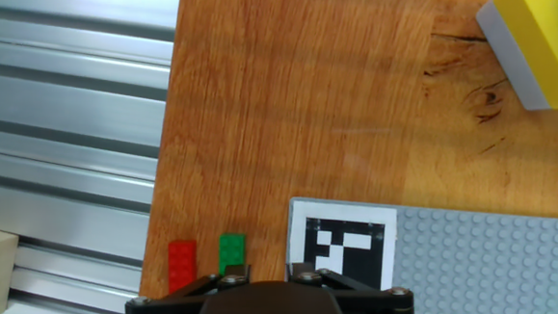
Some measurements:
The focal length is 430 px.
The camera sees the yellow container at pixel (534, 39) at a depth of 214 mm.
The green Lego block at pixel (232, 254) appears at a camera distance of 282 mm.
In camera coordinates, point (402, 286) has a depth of 278 mm.
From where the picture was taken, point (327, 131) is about 282 mm away.
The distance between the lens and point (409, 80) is 275 mm.
